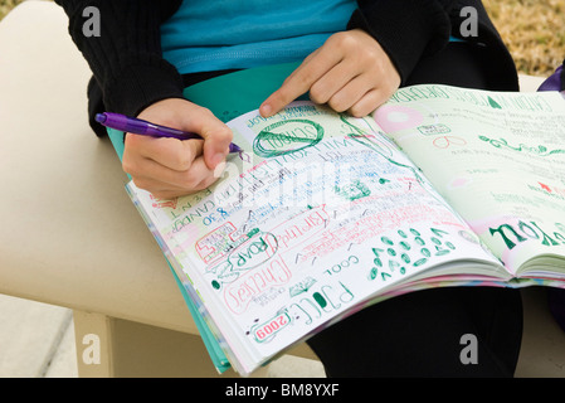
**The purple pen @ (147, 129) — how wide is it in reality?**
1.2 centimetres.

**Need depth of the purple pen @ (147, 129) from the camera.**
89.1 centimetres.

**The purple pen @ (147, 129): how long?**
13.5 centimetres.

